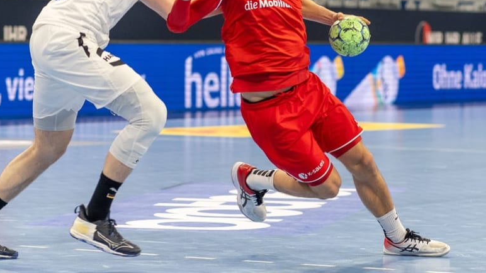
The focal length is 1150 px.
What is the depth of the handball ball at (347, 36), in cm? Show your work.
Opposite edges: (328, 36), (370, 36)
Actual span ≈ 24.6 cm
Span in the image = 370 − 328 = 42 px
Distance from the camera = focal length × actual span / span in the image = 1150 × 24.6 / 42 = 673.6 cm
